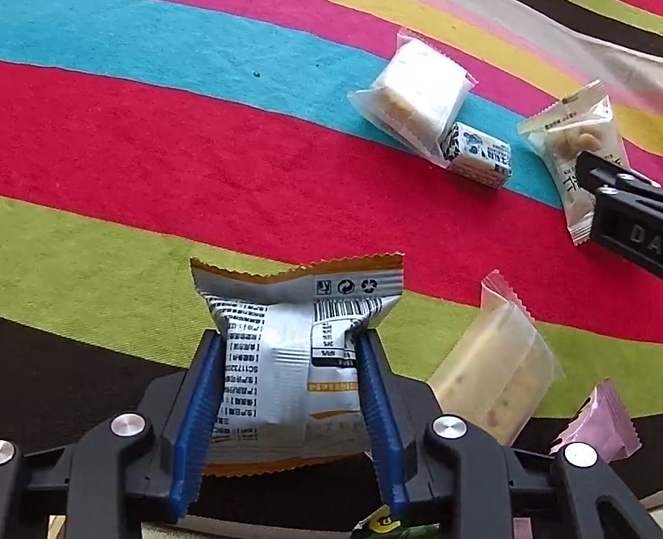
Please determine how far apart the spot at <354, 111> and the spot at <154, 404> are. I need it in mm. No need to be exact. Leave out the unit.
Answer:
158
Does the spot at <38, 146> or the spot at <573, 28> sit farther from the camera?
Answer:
spot at <573, 28>
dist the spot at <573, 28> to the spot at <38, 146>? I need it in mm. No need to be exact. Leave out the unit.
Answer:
450
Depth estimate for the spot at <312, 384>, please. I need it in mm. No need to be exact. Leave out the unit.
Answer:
101
